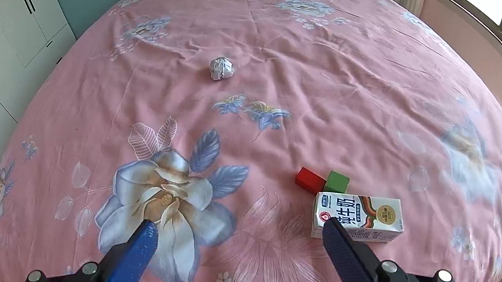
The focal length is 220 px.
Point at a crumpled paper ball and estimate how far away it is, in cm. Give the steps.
Position in the image: (221, 67)
Endpoints: (209, 71), (233, 65)
Span in the image = √((233 − 209)² + (71 − 65)²) = 25 px
Actual span ≈ 5.0 cm
Depth = focal length × actual span / span in the image = 220 × 5.0 / 25 = 44.0 cm
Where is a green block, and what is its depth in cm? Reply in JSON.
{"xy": [338, 181], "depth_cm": 27.1}
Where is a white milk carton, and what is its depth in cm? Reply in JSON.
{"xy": [359, 216], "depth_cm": 23.4}
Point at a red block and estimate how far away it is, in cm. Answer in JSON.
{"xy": [308, 179], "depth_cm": 28.9}
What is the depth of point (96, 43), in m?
0.70
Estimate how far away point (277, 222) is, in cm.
27.3
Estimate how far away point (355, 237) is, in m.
0.24
